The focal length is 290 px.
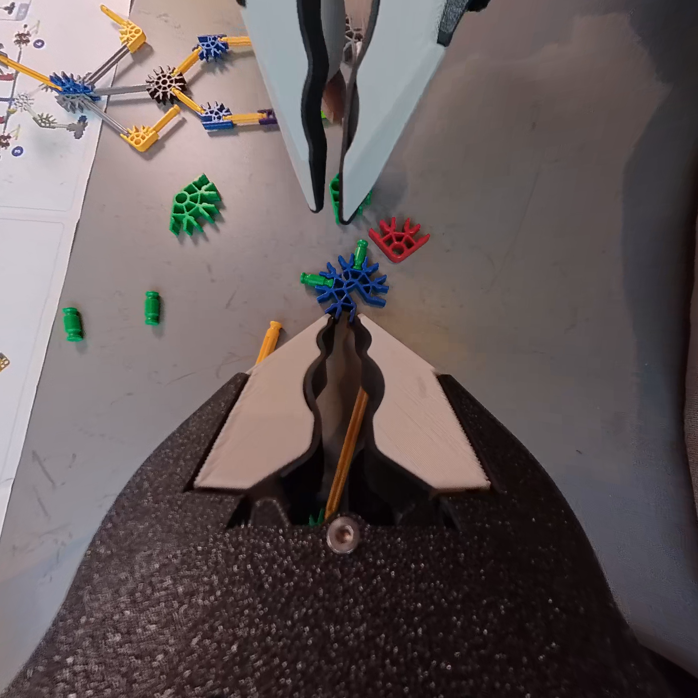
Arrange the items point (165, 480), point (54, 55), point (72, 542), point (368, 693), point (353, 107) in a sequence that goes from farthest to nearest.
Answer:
point (54, 55)
point (72, 542)
point (353, 107)
point (165, 480)
point (368, 693)

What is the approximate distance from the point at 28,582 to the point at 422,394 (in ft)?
0.655

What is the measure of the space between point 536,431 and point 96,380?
225 millimetres

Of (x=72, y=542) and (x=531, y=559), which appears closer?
(x=531, y=559)

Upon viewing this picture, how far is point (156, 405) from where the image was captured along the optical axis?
0.149 m

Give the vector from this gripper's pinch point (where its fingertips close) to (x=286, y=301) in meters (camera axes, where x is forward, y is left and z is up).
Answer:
(0.005, 0.034, 0.011)

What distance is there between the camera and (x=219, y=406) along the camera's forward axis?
83mm

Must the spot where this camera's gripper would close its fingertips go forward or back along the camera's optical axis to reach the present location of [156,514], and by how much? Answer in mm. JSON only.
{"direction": "back", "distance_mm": 94}

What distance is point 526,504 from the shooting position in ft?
0.200

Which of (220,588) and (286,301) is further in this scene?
(286,301)

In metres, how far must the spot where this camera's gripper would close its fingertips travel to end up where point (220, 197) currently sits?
0.104

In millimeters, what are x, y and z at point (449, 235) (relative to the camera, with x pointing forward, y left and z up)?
(163, -56, 63)

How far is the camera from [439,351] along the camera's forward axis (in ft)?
0.501

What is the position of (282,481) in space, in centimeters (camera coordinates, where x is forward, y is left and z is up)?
(6.5, 1.5, -3.0)

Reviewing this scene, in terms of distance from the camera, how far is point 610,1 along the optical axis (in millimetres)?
187

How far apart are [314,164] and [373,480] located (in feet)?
0.389

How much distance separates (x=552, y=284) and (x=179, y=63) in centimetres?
26.0

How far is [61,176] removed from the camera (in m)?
0.170

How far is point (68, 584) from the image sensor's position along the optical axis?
0.443 ft

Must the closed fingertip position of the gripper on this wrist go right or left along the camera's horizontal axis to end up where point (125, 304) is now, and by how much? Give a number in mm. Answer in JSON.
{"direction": "left", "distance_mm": 120}

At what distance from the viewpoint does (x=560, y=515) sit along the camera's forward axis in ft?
0.194

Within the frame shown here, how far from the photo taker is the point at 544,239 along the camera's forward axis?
16.2 centimetres

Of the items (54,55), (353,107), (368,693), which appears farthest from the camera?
(54,55)

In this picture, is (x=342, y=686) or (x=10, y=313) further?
(x=10, y=313)

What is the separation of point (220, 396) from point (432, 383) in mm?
65

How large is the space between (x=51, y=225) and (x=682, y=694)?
0.367 metres

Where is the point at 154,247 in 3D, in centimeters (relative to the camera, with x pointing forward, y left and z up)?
(16.3, 10.8, 5.7)
